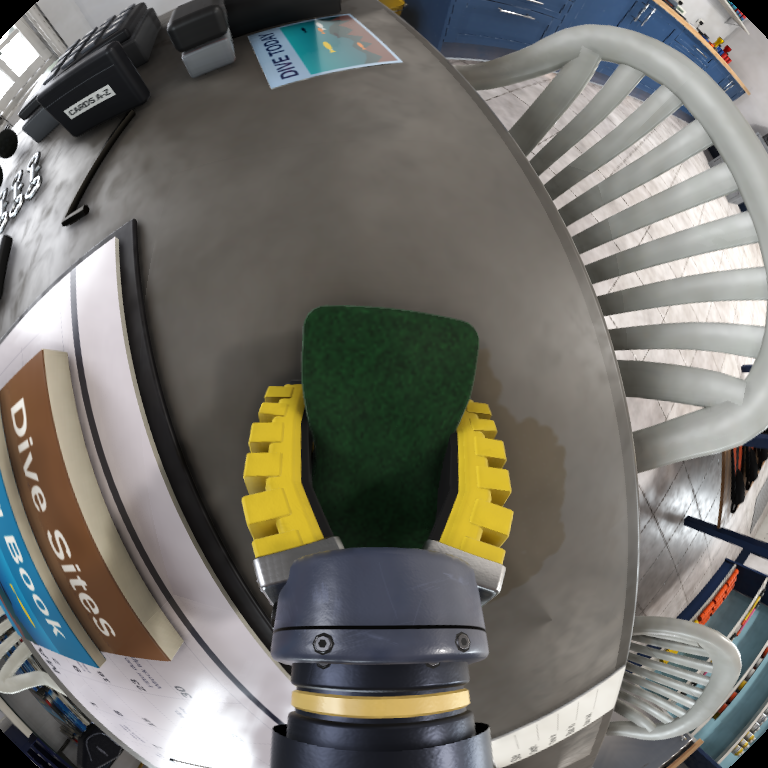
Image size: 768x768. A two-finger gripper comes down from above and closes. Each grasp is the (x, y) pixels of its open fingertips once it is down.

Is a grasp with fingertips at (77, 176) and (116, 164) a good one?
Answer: Yes

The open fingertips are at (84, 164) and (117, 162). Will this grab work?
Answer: Yes

